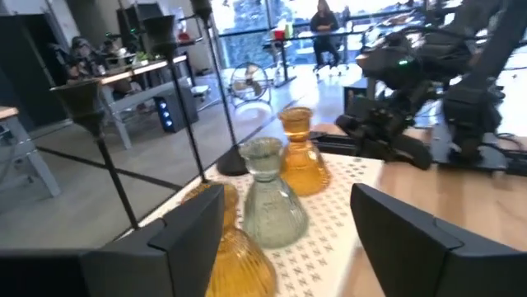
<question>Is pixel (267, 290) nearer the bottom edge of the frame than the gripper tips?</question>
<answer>yes</answer>
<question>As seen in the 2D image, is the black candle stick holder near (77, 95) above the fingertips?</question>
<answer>yes</answer>
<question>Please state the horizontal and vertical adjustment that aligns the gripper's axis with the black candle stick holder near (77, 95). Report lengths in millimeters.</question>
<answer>left by 150; up by 27</answer>
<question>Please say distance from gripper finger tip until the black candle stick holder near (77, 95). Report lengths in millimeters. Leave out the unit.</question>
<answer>184</answer>
